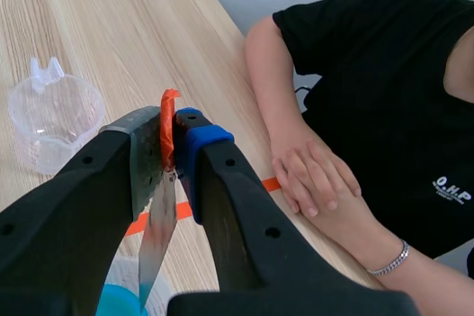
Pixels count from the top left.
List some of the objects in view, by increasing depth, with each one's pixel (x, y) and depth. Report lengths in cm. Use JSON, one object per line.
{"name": "clear plastic cup", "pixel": [53, 113], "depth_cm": 42.9}
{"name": "silver bracelet", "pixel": [403, 255], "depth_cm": 46.5}

